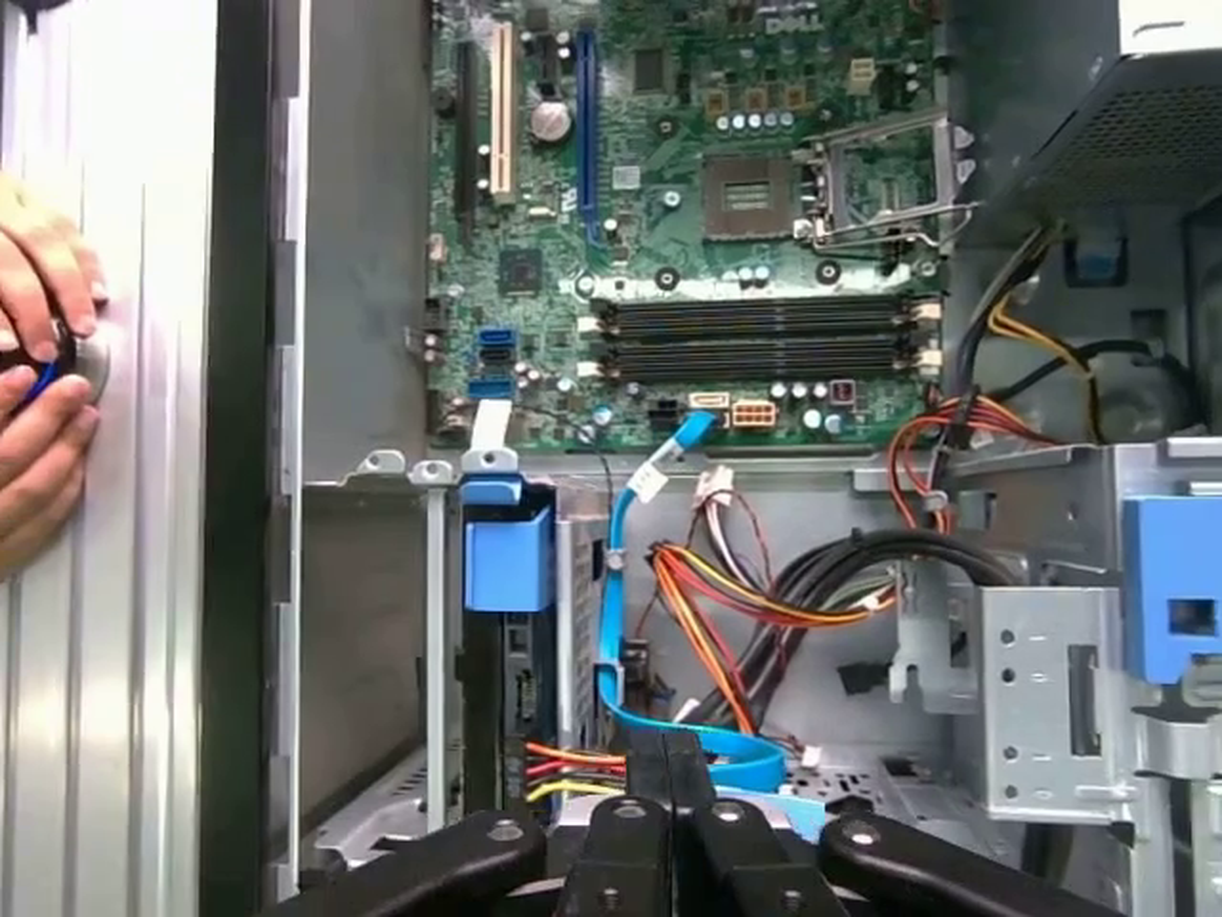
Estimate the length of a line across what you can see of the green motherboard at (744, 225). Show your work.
Physical size ≈ 24.0 cm
Opposite edges: (432, 225), (938, 225)
Apparent size = 938 − 432 = 506 px
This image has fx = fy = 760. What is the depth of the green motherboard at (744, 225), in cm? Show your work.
Depth = focal length × physical size ÷ apparent size = 760 × 24.0 ÷ 506 = 36.0 cm
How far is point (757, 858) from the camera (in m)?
0.096
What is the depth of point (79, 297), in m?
0.406
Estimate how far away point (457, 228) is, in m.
0.379
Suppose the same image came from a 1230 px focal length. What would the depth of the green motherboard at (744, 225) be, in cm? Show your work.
Depth = focal length × physical size ÷ apparent size = 1230 × 24.0 ÷ 506 = 58.3 cm
